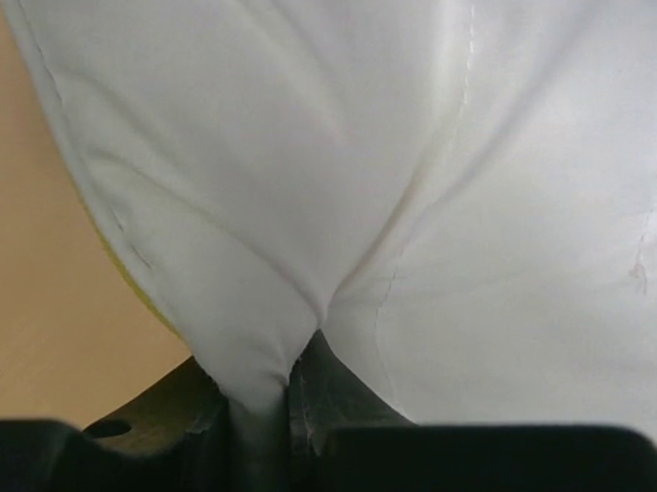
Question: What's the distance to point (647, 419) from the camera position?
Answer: 21.1 centimeters

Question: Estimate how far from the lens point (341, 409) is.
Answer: 8.2 centimeters

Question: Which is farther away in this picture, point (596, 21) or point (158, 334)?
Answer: point (158, 334)

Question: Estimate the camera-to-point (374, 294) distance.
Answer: 20.3 centimeters

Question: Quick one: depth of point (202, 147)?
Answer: 18.0 centimeters

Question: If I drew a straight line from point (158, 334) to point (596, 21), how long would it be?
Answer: 19.9 centimeters

